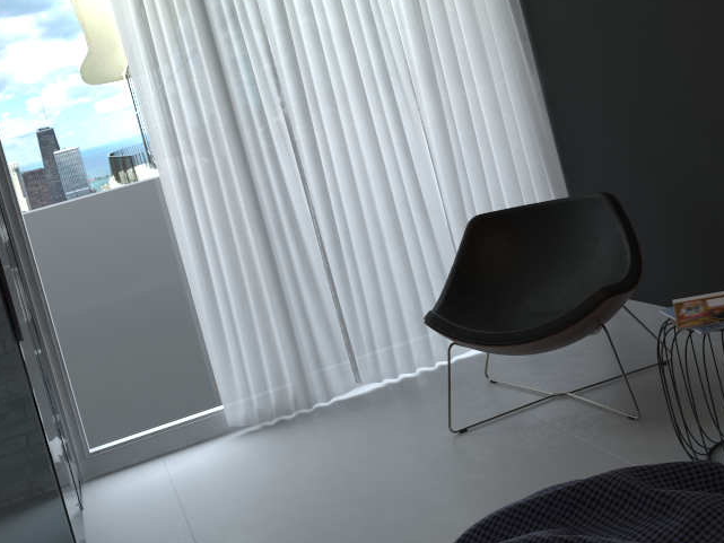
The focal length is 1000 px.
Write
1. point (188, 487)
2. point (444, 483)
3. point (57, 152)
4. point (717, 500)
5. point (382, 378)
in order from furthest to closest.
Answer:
1. point (382, 378)
2. point (57, 152)
3. point (188, 487)
4. point (444, 483)
5. point (717, 500)

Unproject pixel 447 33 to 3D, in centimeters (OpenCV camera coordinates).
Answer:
(39, -109, 452)

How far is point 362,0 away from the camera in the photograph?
4405 mm

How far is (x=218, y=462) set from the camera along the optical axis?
4.13m

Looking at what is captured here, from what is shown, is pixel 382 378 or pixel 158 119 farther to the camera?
pixel 382 378

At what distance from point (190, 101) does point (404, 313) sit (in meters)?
1.38

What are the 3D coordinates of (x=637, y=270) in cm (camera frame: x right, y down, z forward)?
(98, -1, 364)

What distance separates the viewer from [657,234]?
4212mm

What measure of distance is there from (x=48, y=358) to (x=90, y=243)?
0.52m

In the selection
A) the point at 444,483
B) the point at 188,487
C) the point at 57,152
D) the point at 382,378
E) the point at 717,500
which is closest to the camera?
the point at 717,500

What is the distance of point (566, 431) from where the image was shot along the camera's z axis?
3.54 metres

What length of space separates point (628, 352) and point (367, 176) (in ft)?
4.36

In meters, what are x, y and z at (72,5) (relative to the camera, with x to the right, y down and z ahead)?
(-1.25, -1.15, 4.16)

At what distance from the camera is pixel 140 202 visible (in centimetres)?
433

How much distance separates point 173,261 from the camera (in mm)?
4394

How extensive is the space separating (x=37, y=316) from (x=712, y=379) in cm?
266

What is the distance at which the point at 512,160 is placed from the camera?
4.66 meters

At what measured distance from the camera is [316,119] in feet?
14.5

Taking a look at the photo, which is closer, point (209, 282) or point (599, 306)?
point (599, 306)

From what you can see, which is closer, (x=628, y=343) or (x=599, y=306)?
(x=599, y=306)

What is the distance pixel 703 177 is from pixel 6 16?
2.89 metres

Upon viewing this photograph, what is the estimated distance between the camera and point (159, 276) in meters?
4.38

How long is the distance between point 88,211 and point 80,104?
0.47 m
